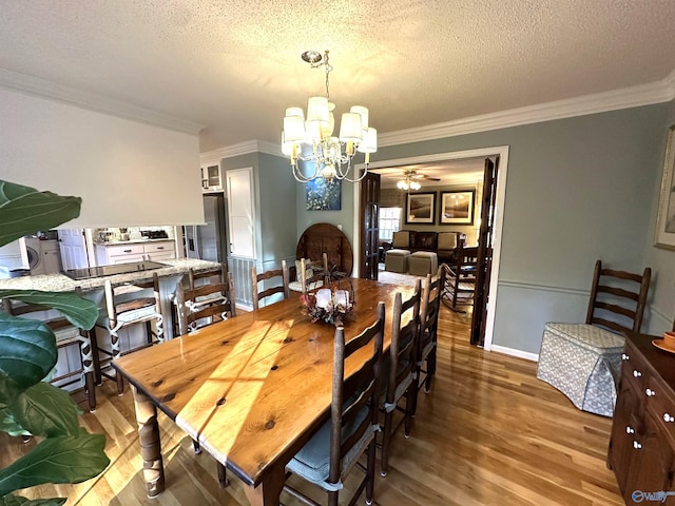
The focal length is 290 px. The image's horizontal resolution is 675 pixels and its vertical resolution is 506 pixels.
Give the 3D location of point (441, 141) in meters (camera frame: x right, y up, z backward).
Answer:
(1.16, 1.25, -3.28)

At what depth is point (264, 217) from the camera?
417 cm

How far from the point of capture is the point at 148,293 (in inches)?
110

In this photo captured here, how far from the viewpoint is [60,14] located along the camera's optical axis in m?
1.51

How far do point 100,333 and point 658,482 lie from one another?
360 centimetres

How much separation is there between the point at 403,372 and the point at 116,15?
2464 mm

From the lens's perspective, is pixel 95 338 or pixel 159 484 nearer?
pixel 159 484

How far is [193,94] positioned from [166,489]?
2.77 m

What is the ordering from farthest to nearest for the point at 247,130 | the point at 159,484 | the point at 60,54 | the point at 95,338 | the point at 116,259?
the point at 116,259, the point at 247,130, the point at 95,338, the point at 60,54, the point at 159,484

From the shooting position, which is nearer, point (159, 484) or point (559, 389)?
point (159, 484)

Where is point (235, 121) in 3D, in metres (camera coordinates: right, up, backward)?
(-1.10, 1.42, -3.16)

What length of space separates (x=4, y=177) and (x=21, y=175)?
0.10 metres

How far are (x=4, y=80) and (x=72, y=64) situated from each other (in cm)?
61

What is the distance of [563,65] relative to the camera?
1979 millimetres

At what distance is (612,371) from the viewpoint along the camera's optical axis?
84.0 inches

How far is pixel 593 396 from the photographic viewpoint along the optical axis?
2168 millimetres

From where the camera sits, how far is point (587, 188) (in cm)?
260

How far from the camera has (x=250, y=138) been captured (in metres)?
3.85

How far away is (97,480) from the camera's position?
162cm

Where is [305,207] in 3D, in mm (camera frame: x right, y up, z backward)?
(-504, 718, -4582)

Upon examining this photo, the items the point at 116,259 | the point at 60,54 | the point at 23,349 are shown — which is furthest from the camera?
the point at 116,259

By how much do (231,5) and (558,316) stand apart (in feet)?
11.5

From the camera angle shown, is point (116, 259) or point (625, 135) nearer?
point (625, 135)
